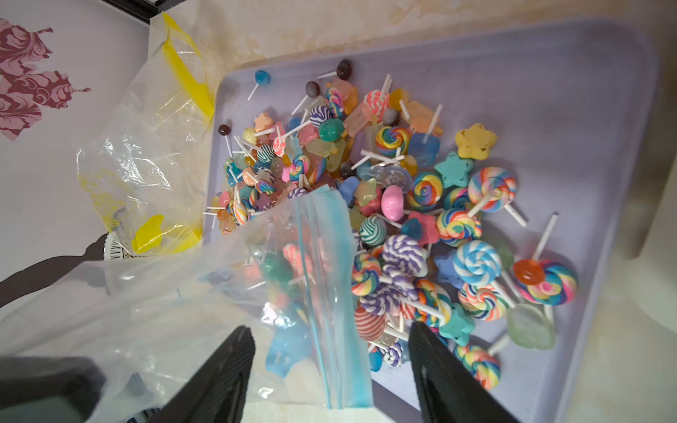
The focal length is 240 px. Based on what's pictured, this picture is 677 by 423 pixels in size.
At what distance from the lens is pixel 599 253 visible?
130mm

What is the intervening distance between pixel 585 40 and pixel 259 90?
0.283 metres

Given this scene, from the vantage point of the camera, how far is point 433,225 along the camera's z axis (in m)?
0.160

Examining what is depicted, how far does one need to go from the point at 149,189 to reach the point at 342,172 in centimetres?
31.9

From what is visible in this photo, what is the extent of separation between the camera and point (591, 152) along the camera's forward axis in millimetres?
133

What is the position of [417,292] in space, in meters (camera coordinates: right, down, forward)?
(0.058, 0.055, 0.160)

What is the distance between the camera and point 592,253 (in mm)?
132

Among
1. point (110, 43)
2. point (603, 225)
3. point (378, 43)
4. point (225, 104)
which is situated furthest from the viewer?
point (110, 43)

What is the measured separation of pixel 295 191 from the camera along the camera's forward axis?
207 millimetres

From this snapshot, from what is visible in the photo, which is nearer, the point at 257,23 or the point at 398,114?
the point at 398,114

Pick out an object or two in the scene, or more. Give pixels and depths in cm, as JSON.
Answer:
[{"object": "lavender tray", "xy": [550, 91], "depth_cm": 14.4}, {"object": "candies", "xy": [392, 203], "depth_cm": 16.4}]

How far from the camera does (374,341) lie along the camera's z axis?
0.184 metres

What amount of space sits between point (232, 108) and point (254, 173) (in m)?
0.110

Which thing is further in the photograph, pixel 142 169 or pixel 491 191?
pixel 142 169

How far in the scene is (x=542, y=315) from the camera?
142 mm

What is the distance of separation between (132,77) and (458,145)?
668 millimetres

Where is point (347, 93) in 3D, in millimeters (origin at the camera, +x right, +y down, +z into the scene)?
(15, -93, 212)

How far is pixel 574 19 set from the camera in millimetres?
137
